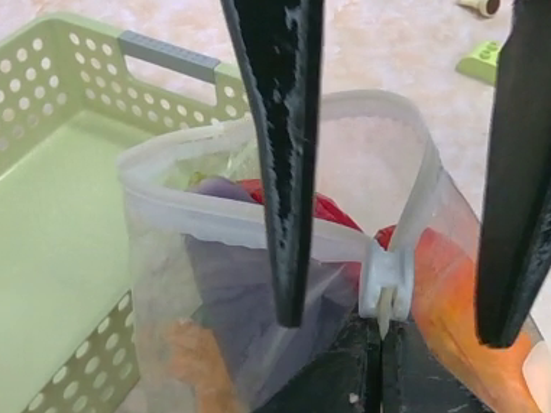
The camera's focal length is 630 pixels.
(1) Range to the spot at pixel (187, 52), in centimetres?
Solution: About 44.5 cm.
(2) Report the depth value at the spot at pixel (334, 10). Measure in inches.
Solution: About 25.1 in.
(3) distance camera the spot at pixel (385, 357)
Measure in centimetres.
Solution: About 10.2 cm.
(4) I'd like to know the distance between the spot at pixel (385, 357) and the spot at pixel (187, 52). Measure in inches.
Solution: About 14.7 in.
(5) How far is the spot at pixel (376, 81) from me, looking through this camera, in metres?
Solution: About 0.555 m.
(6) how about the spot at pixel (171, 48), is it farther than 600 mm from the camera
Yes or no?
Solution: No.
